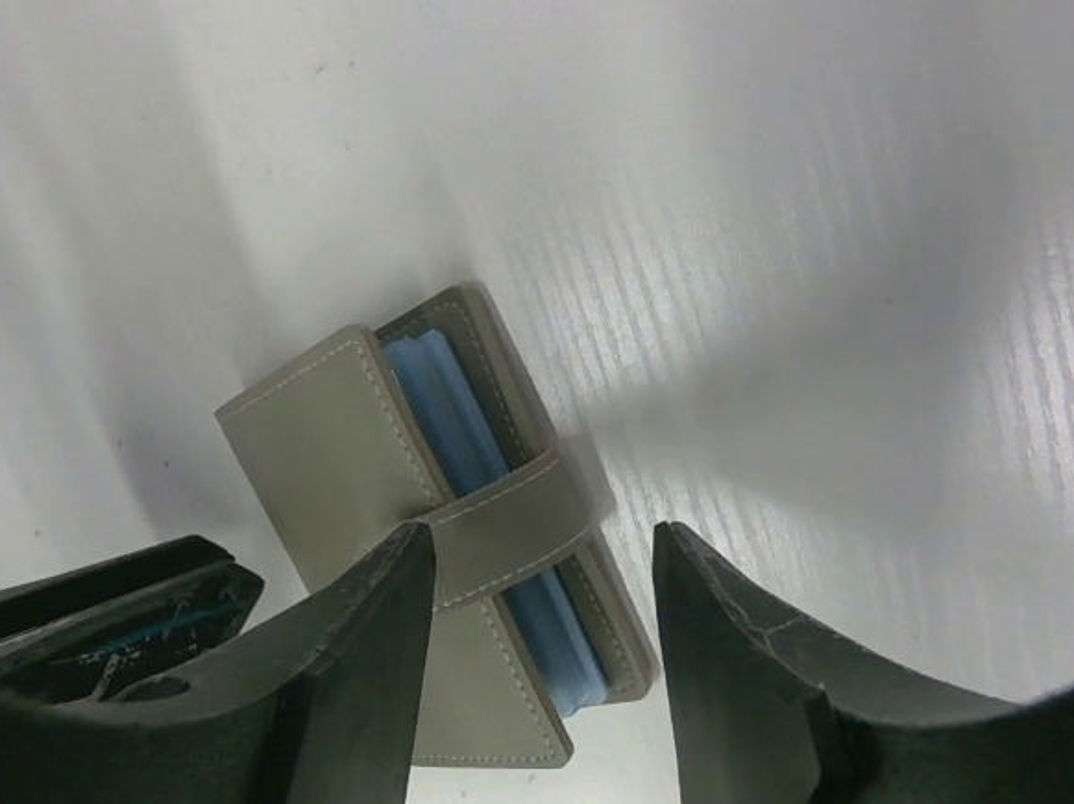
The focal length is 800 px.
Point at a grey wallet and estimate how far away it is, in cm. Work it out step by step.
Pixel: (326, 438)
Opposite edges: (338, 333), (565, 761)
Span in the image = √((565 - 338)² + (761 - 333)²) = 484 px
Actual span ≈ 10.3 cm
Distance = focal length · actual span / span in the image = 800 · 10.3 / 484 = 17.0 cm
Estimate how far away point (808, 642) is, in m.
0.088
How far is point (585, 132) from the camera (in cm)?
15.7
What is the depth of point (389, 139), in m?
0.177
